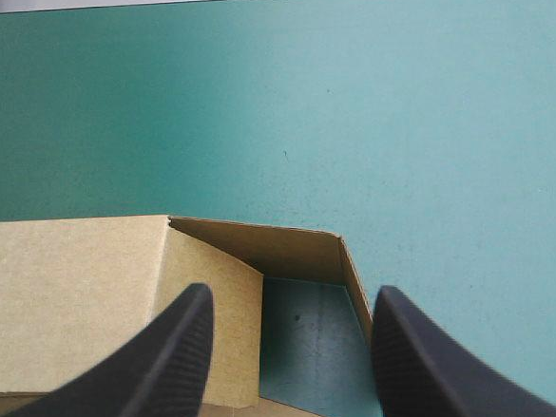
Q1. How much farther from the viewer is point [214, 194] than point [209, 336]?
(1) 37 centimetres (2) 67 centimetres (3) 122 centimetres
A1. 1

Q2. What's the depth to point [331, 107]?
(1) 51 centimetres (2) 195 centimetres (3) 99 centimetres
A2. 1

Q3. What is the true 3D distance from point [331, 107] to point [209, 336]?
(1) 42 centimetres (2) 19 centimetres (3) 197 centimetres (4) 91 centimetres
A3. 1

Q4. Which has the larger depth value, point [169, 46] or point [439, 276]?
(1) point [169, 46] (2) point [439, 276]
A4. 1

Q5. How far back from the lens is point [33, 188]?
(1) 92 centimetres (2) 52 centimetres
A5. 2

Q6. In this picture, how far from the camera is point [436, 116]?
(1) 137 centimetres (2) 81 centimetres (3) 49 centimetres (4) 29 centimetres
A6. 3

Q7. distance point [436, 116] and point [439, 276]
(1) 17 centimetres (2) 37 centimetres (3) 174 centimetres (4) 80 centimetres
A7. 1

